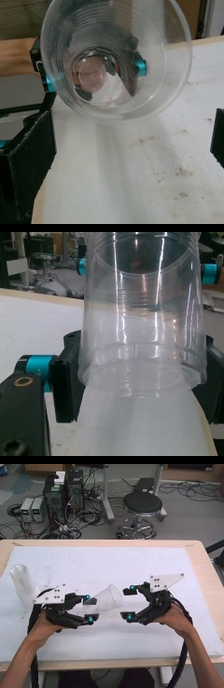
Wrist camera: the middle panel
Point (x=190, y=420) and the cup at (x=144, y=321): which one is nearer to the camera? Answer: The cup at (x=144, y=321) is nearer.
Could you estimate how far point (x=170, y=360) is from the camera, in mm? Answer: Roughly 74 mm.
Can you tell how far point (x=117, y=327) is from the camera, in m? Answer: Depth: 0.079 m.
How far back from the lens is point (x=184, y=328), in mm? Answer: It's about 78 mm away.
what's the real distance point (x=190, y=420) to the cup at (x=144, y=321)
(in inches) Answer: Somewhere around 8.5 in.
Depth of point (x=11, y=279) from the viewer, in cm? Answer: It's roughly 259.7 cm from the lens.
